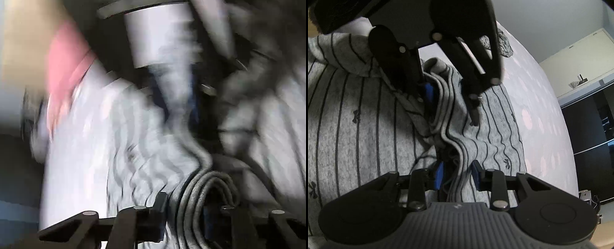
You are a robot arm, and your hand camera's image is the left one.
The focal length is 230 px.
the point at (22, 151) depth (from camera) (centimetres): 204
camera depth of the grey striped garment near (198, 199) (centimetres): 12
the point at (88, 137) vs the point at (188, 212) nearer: point at (188, 212)
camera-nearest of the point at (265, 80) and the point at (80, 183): point at (265, 80)
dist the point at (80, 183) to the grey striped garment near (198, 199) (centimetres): 49
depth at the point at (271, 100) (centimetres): 15
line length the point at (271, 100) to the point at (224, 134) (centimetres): 4
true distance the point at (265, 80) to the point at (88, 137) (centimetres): 47
